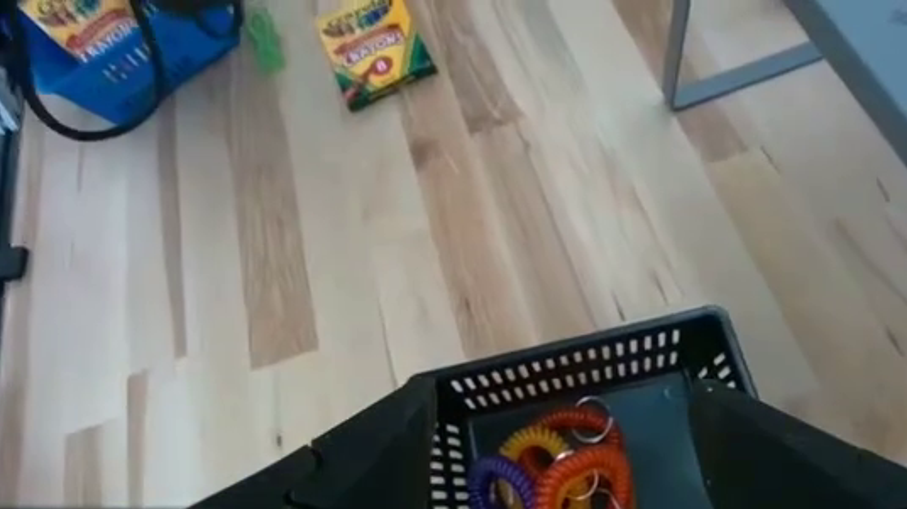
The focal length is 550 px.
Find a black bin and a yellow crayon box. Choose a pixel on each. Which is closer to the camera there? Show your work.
Black bin: pixel (633, 364), depth ≈ 28.5 cm
Yellow crayon box: pixel (378, 51), depth ≈ 41.6 cm
Compare the depths: 28.5 < 41.6
Closer to the camera: black bin
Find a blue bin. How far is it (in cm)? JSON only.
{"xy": [107, 83], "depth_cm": 41.4}
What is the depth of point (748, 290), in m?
0.31
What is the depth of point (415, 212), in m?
0.37
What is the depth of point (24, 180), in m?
0.45
